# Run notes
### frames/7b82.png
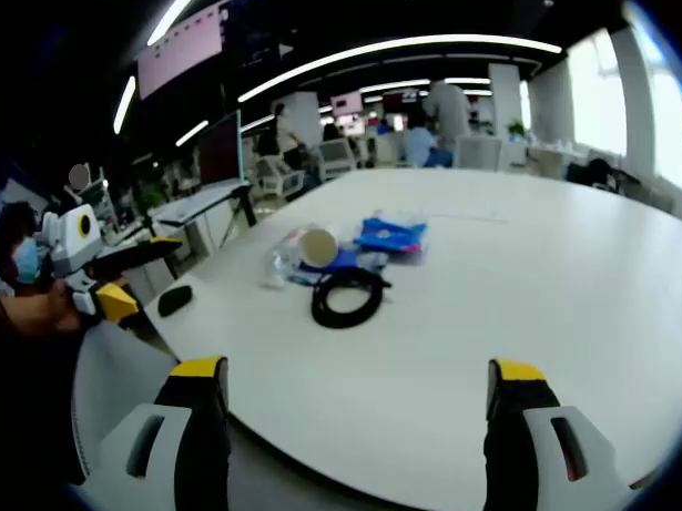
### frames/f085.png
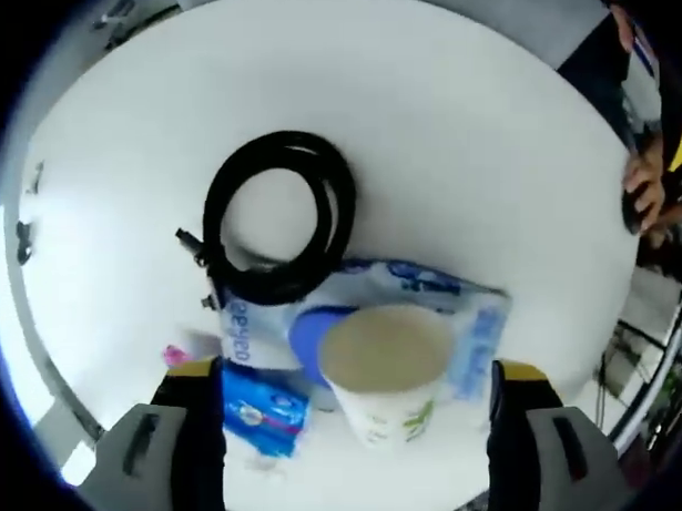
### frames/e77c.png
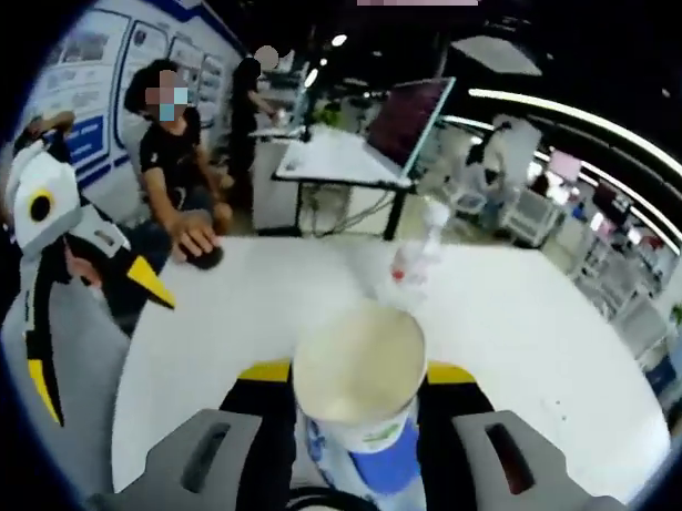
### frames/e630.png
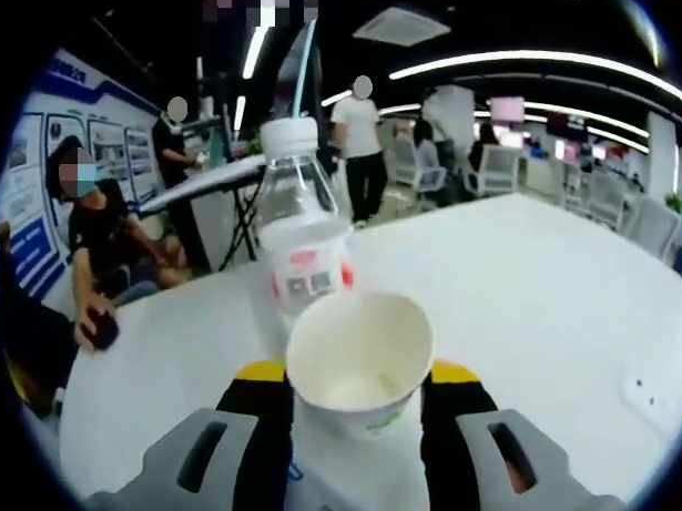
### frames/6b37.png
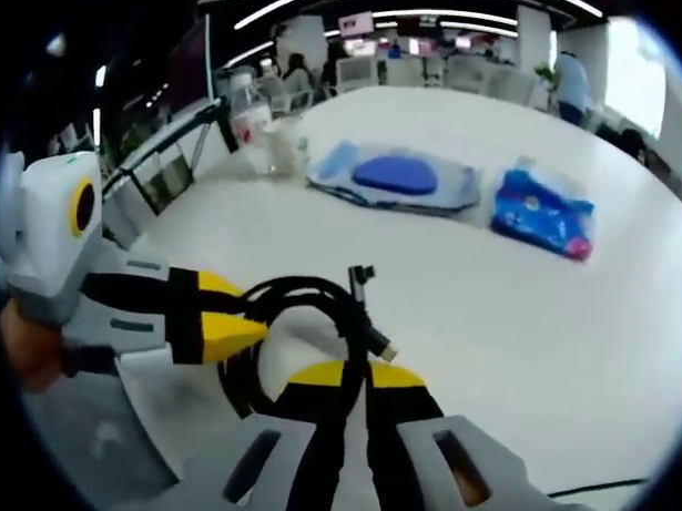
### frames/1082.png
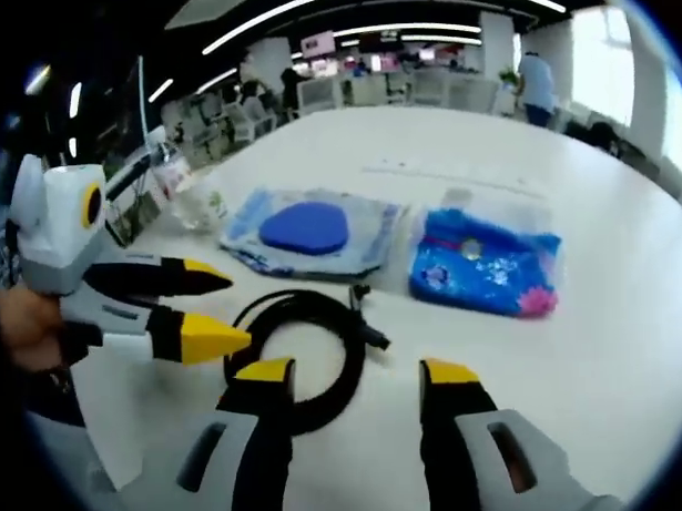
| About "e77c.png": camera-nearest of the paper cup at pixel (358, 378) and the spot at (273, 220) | The paper cup at pixel (358, 378) |
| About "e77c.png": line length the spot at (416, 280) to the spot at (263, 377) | 9 inches |
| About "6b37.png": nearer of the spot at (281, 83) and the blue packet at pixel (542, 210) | The blue packet at pixel (542, 210) |
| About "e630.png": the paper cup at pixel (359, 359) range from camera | 5 inches |
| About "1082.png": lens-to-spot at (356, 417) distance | 5 inches |
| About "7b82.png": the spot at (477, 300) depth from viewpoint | 11 inches |
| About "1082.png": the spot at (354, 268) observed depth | 8 inches |
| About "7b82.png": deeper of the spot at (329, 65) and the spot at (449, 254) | The spot at (329, 65) |
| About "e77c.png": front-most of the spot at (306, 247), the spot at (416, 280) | The spot at (416, 280) |
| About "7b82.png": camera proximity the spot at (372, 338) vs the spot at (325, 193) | The spot at (372, 338) |
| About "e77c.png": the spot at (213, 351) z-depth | 9 inches |
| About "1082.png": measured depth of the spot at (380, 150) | 16 inches |
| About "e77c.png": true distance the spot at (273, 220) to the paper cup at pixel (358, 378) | 75 inches |
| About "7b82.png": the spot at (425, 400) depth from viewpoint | 8 inches |
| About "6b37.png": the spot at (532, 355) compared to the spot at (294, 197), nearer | The spot at (532, 355) |
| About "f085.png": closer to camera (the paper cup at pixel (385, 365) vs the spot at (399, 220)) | The paper cup at pixel (385, 365) |
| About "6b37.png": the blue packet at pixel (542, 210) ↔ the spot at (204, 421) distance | 15 inches |
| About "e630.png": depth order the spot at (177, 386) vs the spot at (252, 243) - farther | The spot at (252, 243) |
